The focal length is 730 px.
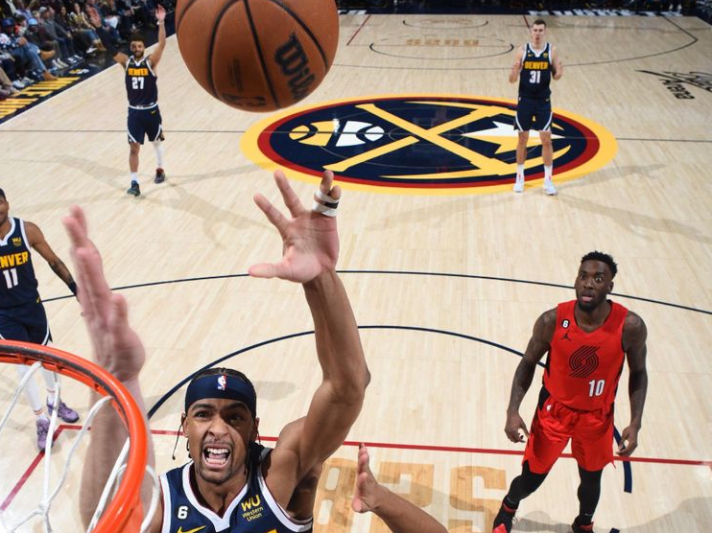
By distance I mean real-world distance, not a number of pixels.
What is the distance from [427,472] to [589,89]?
9.63 metres

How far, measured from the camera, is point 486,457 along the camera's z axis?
439cm

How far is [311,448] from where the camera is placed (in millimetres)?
2384

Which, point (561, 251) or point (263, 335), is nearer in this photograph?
point (263, 335)

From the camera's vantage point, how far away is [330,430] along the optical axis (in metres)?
2.32

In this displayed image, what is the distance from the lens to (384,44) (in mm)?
16240

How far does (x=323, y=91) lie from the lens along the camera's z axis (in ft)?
40.8

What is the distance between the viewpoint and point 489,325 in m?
5.71

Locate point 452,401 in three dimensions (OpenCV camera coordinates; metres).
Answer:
(0.64, 0.90, 4.88)

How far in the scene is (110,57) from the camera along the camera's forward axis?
1597 centimetres

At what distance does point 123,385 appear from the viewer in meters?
1.98

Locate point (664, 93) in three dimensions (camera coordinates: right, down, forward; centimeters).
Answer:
(506, -284, 1196)

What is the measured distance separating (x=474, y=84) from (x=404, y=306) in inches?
299

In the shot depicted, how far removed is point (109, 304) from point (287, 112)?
970cm

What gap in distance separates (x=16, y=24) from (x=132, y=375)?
48.4 ft

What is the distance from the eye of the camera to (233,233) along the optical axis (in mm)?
7366

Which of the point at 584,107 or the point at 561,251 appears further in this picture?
the point at 584,107

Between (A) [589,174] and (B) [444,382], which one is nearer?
(B) [444,382]

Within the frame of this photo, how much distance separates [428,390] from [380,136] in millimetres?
5739

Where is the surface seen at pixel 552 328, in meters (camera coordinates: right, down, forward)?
(0.94, 0.30, 3.51)

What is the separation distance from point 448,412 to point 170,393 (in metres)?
1.87

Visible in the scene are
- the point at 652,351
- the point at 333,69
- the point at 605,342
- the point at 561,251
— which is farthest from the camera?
the point at 333,69

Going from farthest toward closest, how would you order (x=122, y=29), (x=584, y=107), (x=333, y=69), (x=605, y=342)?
(x=122, y=29) > (x=333, y=69) > (x=584, y=107) > (x=605, y=342)
